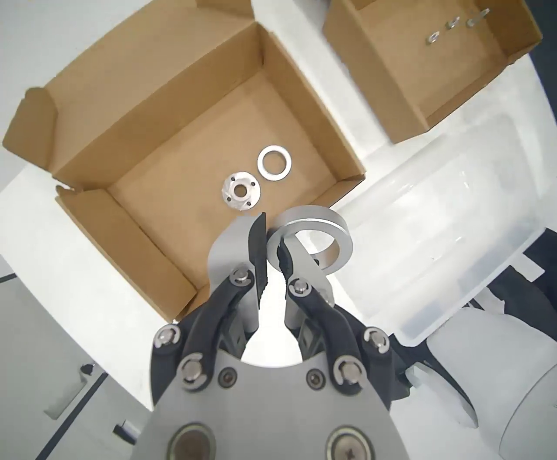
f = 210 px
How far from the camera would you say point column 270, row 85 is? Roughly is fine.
about 30 cm

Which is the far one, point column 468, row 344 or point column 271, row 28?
point column 468, row 344

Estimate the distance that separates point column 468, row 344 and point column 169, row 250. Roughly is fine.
about 57 cm

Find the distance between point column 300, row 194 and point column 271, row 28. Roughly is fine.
about 25 cm

